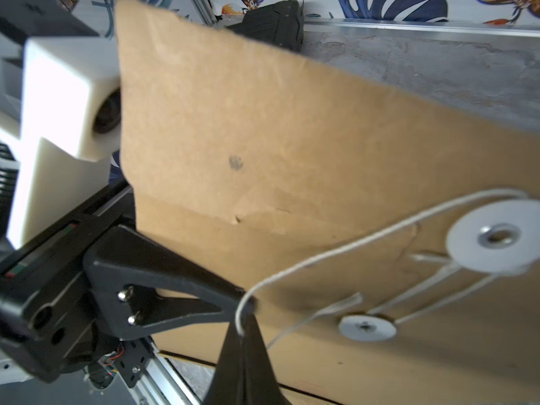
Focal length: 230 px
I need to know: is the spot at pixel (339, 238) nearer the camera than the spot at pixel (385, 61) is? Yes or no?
Yes.
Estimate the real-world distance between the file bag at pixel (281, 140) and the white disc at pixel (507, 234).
65 millimeters.
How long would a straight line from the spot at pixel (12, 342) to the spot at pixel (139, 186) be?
76 millimeters.
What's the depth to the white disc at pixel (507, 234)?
69 millimeters.
